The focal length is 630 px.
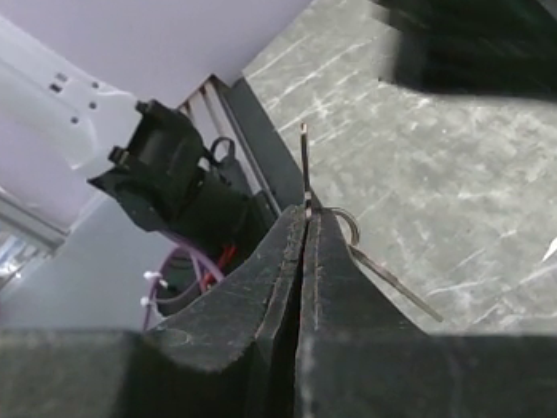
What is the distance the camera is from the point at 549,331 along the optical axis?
0.347m

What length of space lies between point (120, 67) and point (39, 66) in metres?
0.332

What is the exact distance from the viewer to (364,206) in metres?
0.505

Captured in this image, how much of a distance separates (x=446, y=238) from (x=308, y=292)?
35.4 centimetres

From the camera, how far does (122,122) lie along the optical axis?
1.633ft

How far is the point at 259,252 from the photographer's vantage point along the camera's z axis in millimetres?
115

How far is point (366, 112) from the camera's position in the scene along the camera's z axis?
0.571 m

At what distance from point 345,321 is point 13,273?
91.7 centimetres

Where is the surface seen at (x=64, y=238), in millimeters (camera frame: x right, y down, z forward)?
(-283, 37, 870)

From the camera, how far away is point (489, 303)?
0.383m

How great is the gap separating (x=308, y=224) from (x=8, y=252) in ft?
2.839

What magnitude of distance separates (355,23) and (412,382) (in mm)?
674

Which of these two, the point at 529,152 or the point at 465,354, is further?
the point at 529,152

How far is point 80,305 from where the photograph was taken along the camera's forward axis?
0.735 meters

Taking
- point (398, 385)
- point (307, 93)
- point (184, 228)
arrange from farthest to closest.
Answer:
point (307, 93)
point (184, 228)
point (398, 385)

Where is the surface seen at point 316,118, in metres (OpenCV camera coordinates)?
(0.039, -0.090, 0.622)

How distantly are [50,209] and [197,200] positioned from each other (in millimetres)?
390

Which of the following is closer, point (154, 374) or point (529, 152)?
point (154, 374)

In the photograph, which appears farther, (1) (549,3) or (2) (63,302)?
(2) (63,302)

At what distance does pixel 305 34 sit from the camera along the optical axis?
0.734 meters

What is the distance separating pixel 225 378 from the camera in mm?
45

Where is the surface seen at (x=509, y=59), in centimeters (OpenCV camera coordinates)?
(8.0, -5.1, 20.8)

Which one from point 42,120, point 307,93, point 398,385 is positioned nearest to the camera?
point 398,385
